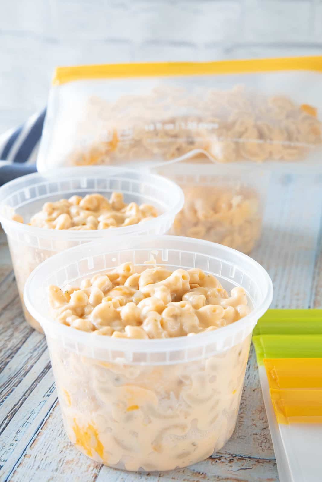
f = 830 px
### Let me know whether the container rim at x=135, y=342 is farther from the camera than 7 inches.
Yes.

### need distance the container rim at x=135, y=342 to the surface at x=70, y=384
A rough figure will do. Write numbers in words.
Two inches.

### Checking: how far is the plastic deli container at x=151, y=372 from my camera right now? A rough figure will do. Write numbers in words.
Fifteen inches.

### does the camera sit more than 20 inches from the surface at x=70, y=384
No.

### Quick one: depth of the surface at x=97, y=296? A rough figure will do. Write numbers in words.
Sixteen inches.

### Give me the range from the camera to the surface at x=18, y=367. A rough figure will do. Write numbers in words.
Nineteen inches.

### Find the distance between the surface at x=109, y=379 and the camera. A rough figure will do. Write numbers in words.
Fifteen inches.

